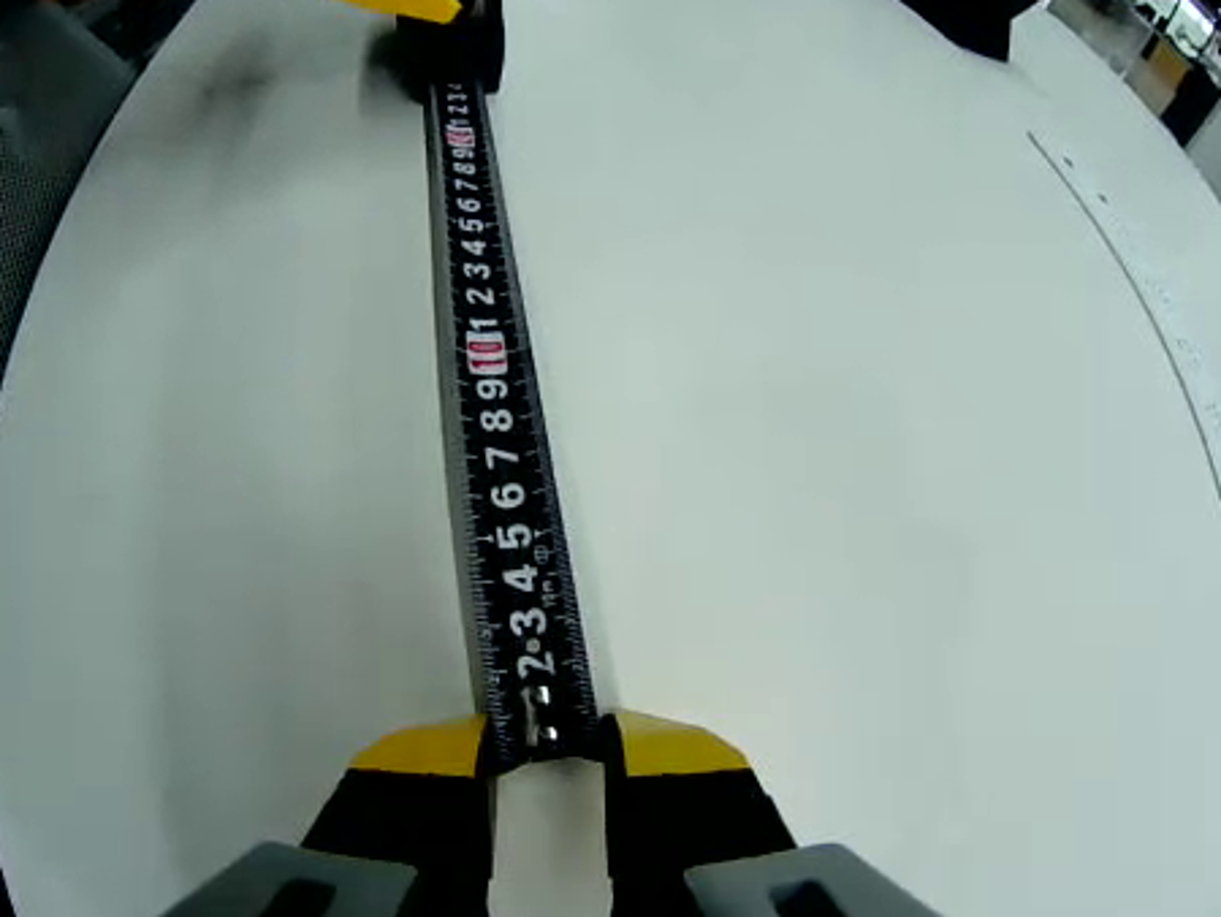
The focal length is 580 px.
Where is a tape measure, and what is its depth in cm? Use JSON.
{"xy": [530, 655], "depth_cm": 11.7}
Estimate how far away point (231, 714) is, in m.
0.125
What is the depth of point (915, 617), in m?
0.130
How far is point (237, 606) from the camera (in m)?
0.136
